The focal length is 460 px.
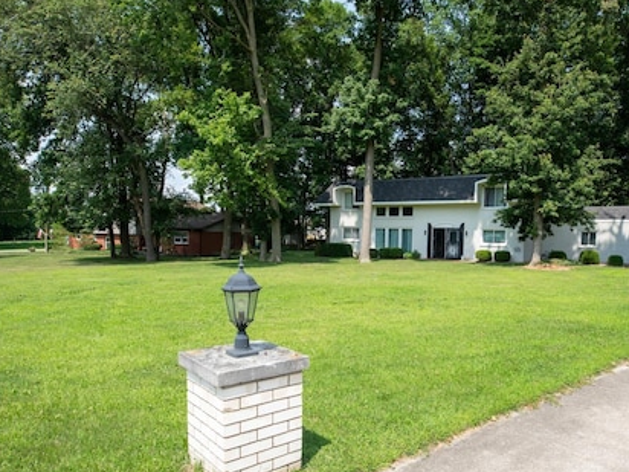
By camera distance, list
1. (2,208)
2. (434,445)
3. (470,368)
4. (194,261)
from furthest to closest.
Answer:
(2,208), (194,261), (470,368), (434,445)

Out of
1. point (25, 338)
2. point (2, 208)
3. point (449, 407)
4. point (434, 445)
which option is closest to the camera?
point (434, 445)

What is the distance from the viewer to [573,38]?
2191cm

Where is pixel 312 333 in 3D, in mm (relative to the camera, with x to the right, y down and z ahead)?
(-9, 1630, 7536)

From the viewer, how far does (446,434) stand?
3756mm

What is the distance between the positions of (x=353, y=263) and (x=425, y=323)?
17.2m

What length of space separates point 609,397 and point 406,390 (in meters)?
2.22

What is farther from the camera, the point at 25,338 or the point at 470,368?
the point at 25,338

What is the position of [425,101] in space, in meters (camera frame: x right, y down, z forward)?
(8.84, -10.45, 36.14)

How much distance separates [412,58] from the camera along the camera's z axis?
2758 centimetres

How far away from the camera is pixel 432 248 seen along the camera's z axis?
98.8 ft

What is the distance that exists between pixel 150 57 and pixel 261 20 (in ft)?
19.8

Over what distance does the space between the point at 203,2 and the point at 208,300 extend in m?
17.6

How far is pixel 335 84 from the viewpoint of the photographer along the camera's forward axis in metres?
26.0

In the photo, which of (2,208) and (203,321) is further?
(2,208)

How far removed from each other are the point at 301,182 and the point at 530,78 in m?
18.5

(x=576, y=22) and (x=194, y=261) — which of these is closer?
(x=576, y=22)

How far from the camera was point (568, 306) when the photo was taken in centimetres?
998

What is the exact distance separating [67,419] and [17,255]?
3649 cm

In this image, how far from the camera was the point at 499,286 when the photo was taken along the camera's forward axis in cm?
1383

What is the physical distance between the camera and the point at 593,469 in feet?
10.4

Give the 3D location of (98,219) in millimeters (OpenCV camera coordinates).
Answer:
(-12781, -885, 29280)

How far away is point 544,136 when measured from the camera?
21064 mm
